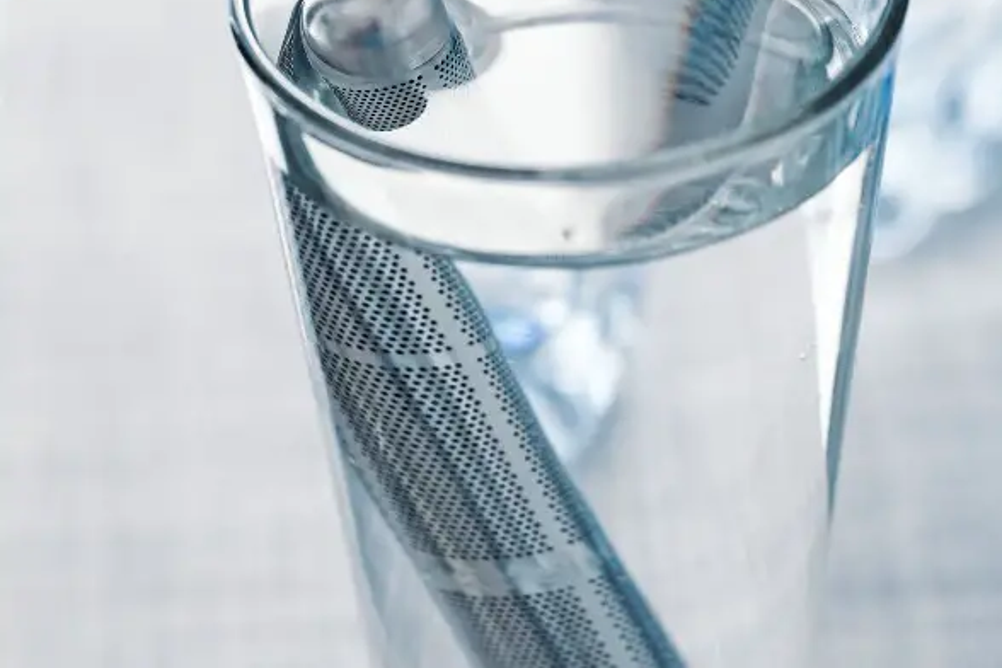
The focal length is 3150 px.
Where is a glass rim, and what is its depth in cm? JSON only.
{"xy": [575, 171], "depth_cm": 30.5}
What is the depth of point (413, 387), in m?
0.339
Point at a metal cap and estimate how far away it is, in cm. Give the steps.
Pixel: (374, 19)
Endpoints: (302, 23), (447, 14)
Size in the image = √((447 - 302)² + (23 - 14)²) = 145 px
Actual size ≈ 1.5 cm
Distance = focal length × actual size / size in the image = 3150 × 1.5 / 145 = 32.6 cm
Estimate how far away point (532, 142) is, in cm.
33.7
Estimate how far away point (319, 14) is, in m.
0.333
